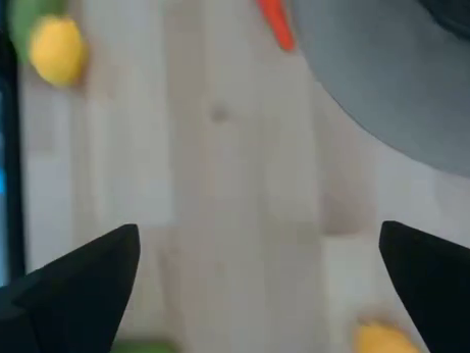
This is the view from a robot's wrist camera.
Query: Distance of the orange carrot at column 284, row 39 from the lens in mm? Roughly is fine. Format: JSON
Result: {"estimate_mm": 304}
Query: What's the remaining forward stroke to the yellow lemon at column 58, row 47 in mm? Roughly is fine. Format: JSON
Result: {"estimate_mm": 255}
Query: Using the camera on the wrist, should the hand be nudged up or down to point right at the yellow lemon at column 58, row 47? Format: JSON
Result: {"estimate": "up"}
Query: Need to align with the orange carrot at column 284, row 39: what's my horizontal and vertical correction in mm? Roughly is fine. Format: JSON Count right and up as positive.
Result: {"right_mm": 38, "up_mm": 72}
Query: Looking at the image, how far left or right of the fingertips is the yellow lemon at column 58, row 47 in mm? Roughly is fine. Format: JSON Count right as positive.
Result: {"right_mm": -184}
